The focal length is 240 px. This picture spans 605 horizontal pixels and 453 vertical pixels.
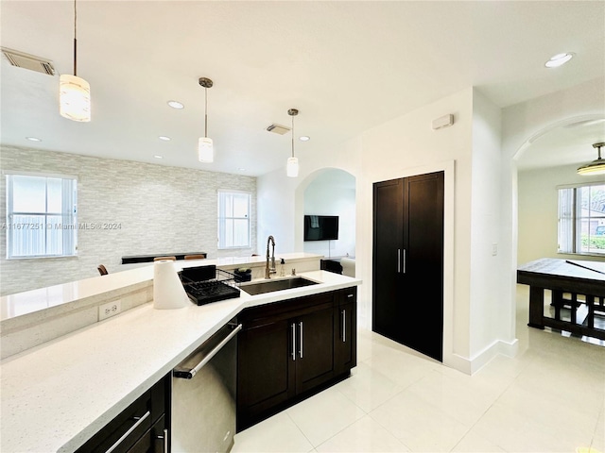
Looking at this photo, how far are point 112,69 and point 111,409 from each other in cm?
273

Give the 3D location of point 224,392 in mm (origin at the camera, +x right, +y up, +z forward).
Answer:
(-480, -1022, 1455)

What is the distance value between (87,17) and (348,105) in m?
2.34

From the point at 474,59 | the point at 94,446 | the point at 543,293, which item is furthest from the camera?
the point at 543,293

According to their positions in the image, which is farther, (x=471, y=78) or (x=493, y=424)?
(x=471, y=78)

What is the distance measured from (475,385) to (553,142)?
165 inches

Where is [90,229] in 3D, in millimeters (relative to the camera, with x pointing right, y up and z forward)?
(-4493, -70, 5000)

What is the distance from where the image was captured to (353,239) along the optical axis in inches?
324

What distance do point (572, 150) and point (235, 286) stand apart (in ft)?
20.6

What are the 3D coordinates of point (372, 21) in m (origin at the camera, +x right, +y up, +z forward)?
(0.49, 1.42, 1.63)

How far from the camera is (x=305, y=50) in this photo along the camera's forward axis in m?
1.91

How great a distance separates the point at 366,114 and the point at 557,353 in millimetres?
3674

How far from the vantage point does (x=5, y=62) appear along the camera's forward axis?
6.82 ft

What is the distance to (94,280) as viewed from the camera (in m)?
1.64

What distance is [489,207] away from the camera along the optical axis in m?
2.68

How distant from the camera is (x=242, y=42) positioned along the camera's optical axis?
1.83 meters

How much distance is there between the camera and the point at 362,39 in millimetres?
1792

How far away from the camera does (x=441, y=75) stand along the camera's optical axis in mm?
2229

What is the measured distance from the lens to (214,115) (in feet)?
10.1

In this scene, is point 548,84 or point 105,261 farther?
point 105,261

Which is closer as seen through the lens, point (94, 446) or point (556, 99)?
point (94, 446)

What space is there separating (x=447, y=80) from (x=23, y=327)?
137 inches

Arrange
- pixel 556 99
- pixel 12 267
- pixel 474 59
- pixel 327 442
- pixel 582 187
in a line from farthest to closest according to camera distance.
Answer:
pixel 582 187 → pixel 12 267 → pixel 556 99 → pixel 474 59 → pixel 327 442
